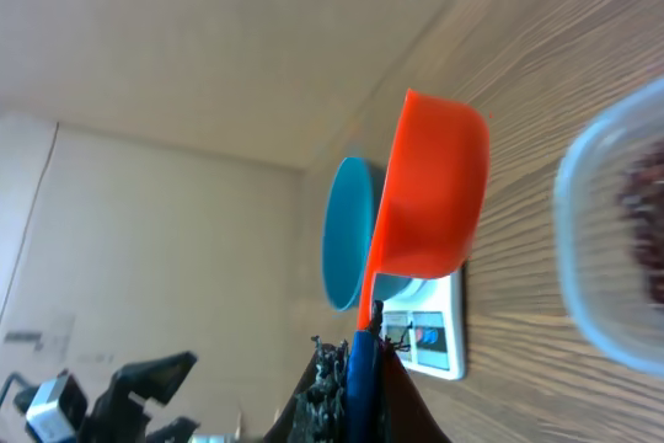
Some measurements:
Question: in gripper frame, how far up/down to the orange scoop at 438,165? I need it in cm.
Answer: The up/down move of the end effector in its own frame that lines it up with the orange scoop at 438,165 is 3.7 cm up.

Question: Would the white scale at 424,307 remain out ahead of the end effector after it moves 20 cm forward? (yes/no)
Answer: Yes.

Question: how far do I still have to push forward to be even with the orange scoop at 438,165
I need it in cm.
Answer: Along where the gripper points, the separation between its tips and the orange scoop at 438,165 is 4.1 cm.

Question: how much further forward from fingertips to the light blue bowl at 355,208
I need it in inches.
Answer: The along-axis distance from the fingertips to the light blue bowl at 355,208 works out to 15.4 in.

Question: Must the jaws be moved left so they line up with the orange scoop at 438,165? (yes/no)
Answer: No.

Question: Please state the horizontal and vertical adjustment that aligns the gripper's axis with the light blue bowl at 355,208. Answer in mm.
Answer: The alignment correction needed for the light blue bowl at 355,208 in the gripper frame is 18 mm to the left and 125 mm down.

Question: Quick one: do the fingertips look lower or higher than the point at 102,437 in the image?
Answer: In the image, the fingertips appear higher than the point at 102,437.

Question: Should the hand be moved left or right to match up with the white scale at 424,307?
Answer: Relative to my fingers, the white scale at 424,307 is on my right.

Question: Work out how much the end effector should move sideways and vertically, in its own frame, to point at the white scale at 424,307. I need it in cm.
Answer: To center the white scale at 424,307 on the tool axis, the gripper moves 5.6 cm to the right and 18.0 cm down.

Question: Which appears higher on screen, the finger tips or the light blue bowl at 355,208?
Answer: The light blue bowl at 355,208 is higher in the 2D image.

